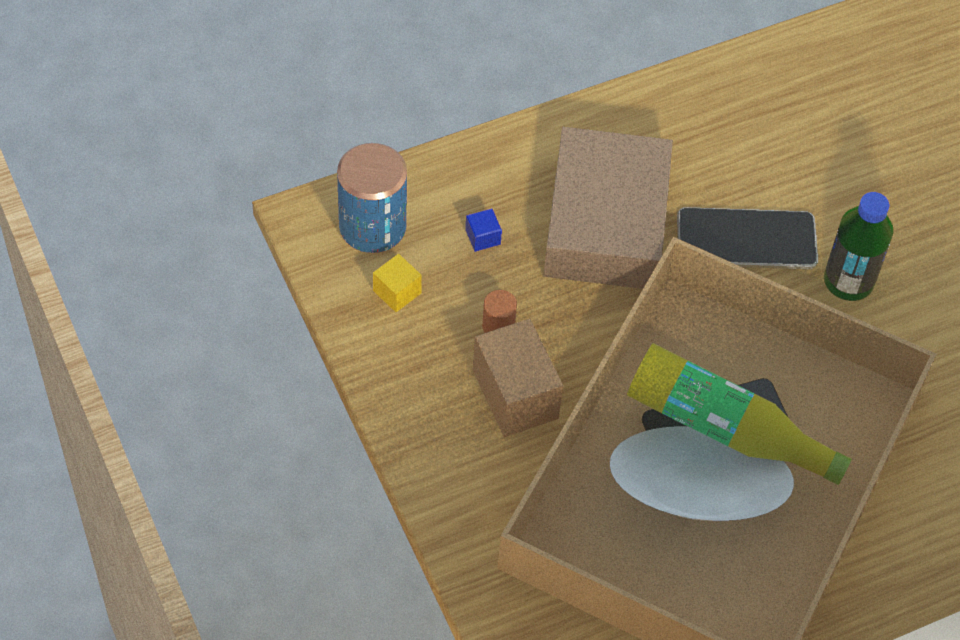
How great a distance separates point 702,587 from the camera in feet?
6.953

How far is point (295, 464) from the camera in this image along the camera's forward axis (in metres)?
3.219

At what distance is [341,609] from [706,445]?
1.045 metres

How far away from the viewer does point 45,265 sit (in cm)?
203.9

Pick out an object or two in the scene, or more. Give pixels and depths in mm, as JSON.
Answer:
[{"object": "phone", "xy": [752, 236], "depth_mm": 2339}, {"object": "plate", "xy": [698, 476], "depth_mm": 2153}]

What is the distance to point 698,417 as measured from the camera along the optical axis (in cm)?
213.8

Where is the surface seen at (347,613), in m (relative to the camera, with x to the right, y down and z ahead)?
(-0.193, 0.428, 3.093)

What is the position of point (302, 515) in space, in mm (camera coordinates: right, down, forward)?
(-265, 292, 3174)

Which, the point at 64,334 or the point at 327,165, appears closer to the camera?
the point at 64,334

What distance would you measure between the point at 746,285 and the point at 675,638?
16.07 inches

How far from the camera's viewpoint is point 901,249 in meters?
2.347

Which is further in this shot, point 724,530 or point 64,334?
point 724,530

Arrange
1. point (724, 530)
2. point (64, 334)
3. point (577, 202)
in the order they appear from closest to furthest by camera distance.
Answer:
point (64, 334)
point (724, 530)
point (577, 202)

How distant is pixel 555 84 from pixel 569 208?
1.363 meters

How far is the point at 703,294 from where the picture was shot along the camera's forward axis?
2302 millimetres

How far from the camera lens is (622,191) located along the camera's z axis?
2.302 meters

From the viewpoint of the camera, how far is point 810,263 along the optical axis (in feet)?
7.621

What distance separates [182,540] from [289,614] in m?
0.201
